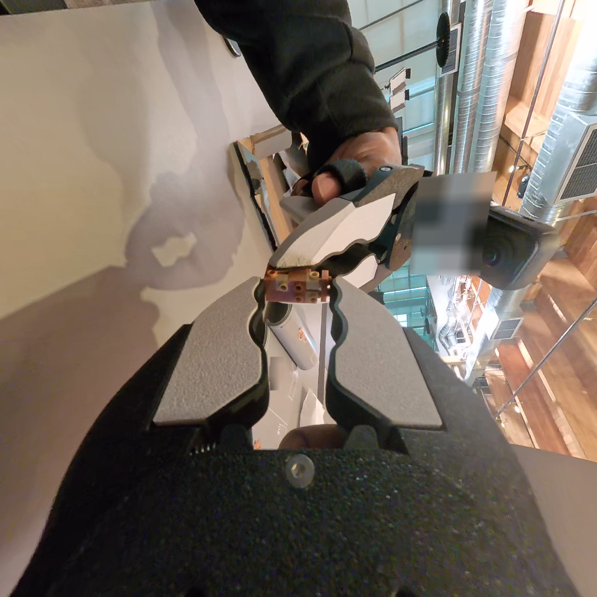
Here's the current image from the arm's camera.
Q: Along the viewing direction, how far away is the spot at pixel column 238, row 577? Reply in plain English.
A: Roughly 1.5 in from the viewpoint.
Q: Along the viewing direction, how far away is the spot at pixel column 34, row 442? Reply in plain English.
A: Roughly 4.6 in from the viewpoint.
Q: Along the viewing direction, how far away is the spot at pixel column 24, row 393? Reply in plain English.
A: Roughly 4.6 in from the viewpoint.
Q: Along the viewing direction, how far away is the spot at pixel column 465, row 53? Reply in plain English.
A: Roughly 149.4 in from the viewpoint.
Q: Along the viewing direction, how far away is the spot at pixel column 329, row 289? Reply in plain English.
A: Roughly 5.3 in from the viewpoint.
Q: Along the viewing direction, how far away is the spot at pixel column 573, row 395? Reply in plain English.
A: Roughly 135.3 in from the viewpoint.
